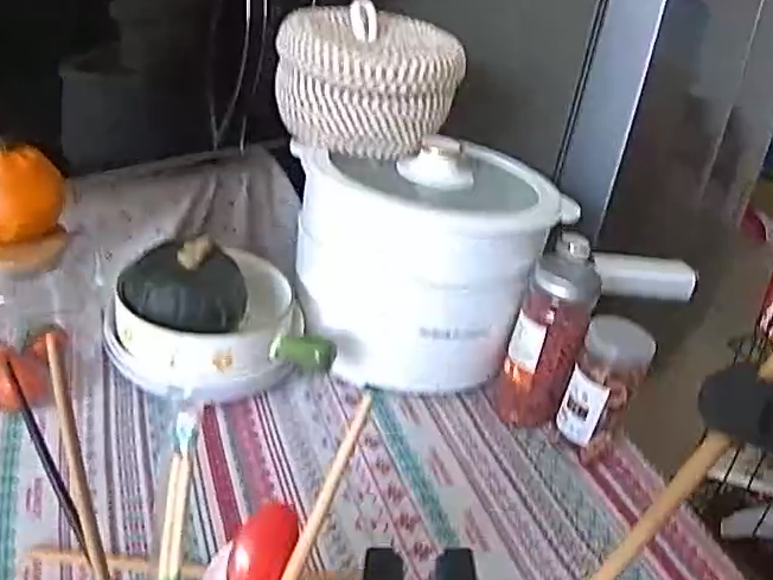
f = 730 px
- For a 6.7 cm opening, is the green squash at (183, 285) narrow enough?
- no
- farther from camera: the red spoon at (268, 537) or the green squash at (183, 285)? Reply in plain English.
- The green squash is more distant.
